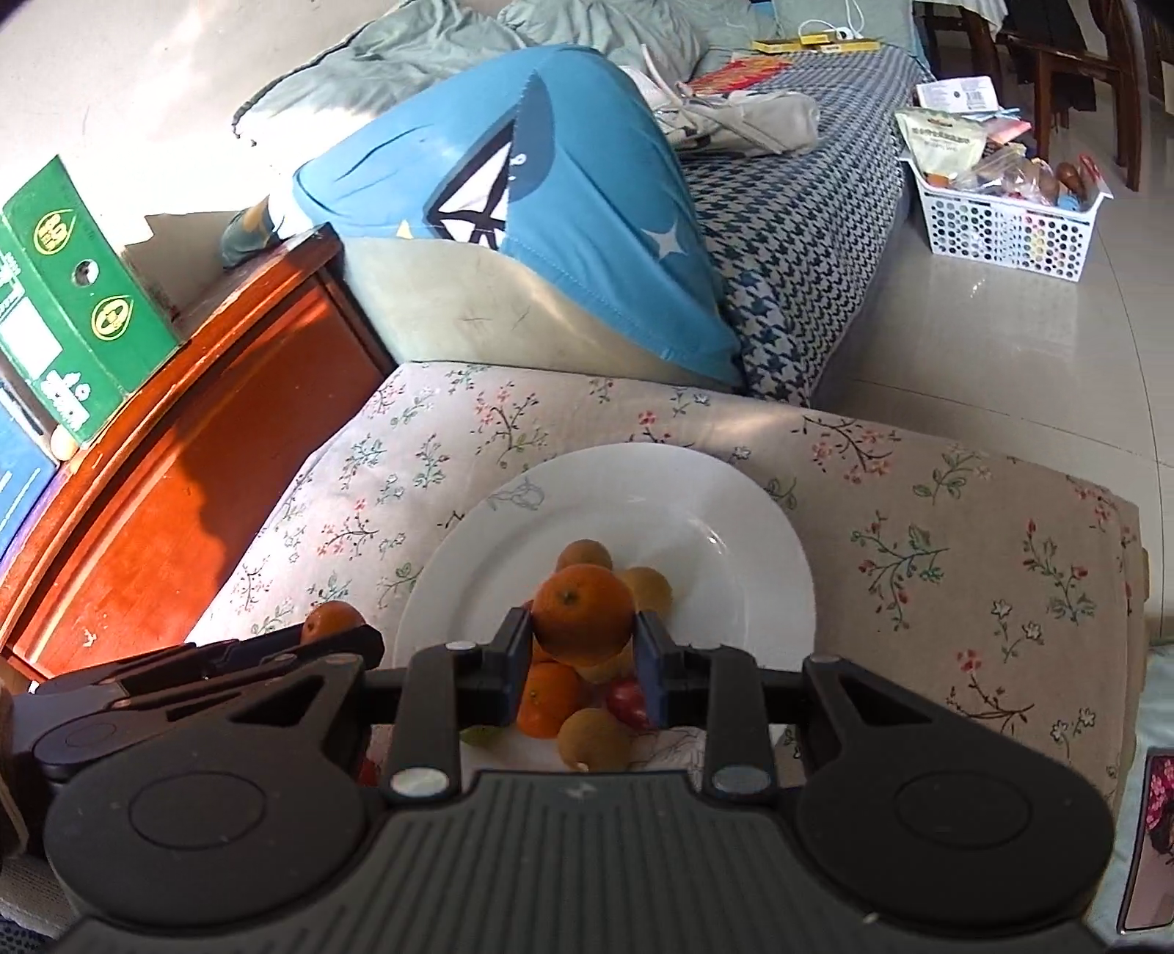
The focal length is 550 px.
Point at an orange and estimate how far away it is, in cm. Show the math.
Pixel: (585, 607)
Edges: (583, 564), (583, 665)
Size in the image = 665 - 564 = 101 px
Physical size: about 2.6 cm
Distance from the camera = focal length * physical size / size in the image = 550 * 2.6 / 101 = 14.2 cm
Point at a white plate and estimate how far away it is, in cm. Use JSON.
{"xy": [679, 511], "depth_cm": 26.7}
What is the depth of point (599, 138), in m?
0.234
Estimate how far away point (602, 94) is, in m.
0.222
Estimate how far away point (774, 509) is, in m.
0.237
